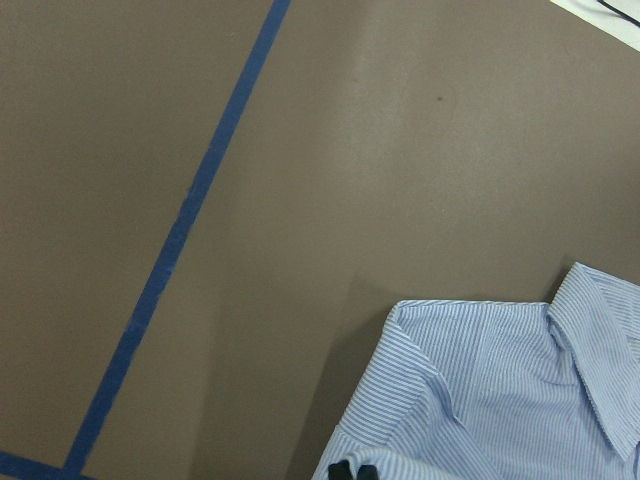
What is the distance between the camera and the point at (x=28, y=173)? Answer in a sentence.
The point at (x=28, y=173) sits about 245 millimetres away.
If I'm looking through this camera, how far away is the point at (x=371, y=52)? Answer in a sentence.
It's 306 millimetres away.
what depth is the point at (x=10, y=183) at
Tell me briefly.
Approximately 242 millimetres.
What depth would a depth sensor at the camera report for the point at (x=169, y=435)? Tell me briefly.
Estimated at 243 millimetres.
Depth to the point at (x=243, y=118), please. Tell me briefly.
Around 278 millimetres.
Find the distance between the point at (x=28, y=173) and the point at (x=624, y=416). Answer in a sentence.
I get 396 millimetres.
